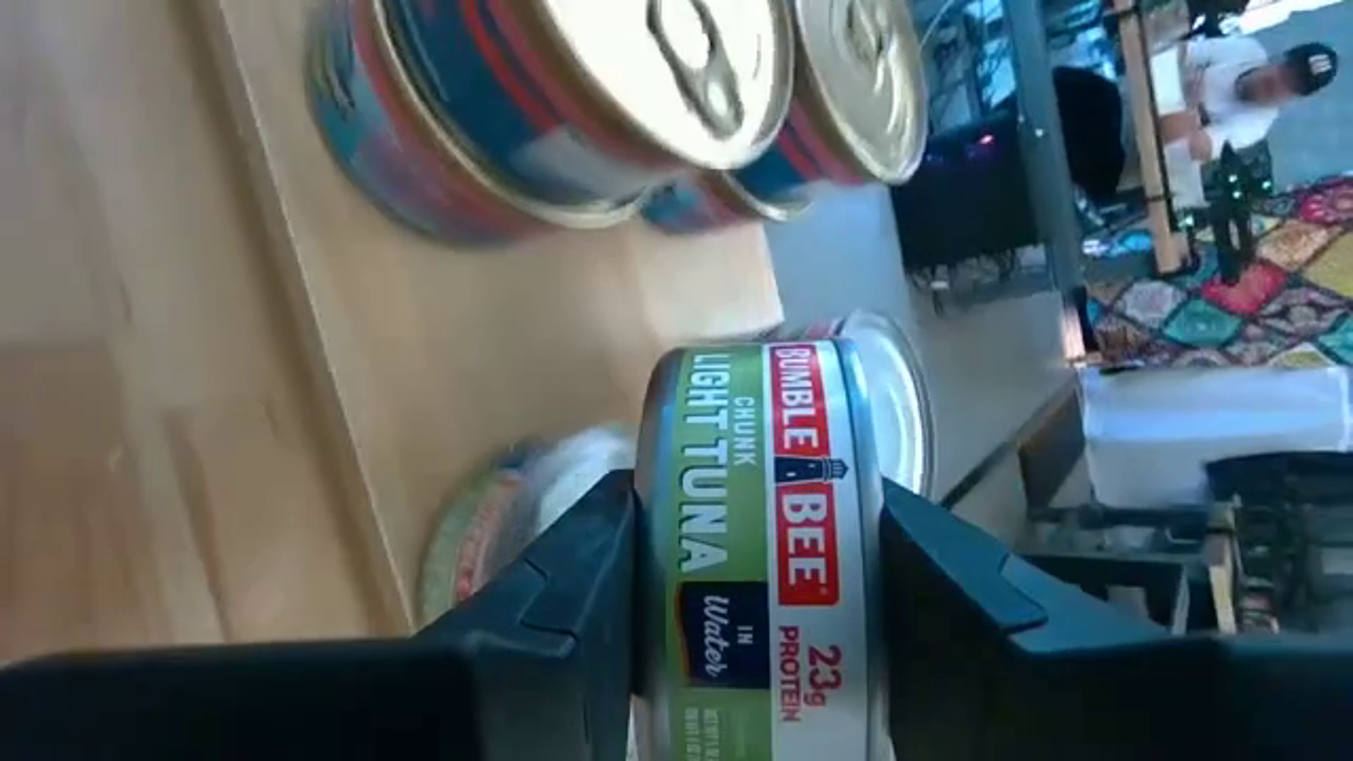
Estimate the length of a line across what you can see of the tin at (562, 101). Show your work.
Physical span ≈ 8.2 cm
Edges: (430, 101), (787, 101)
Span in pixels = 787 - 430 = 357 px
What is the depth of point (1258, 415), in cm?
290.8
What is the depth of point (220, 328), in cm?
18.2
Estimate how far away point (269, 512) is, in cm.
18.7
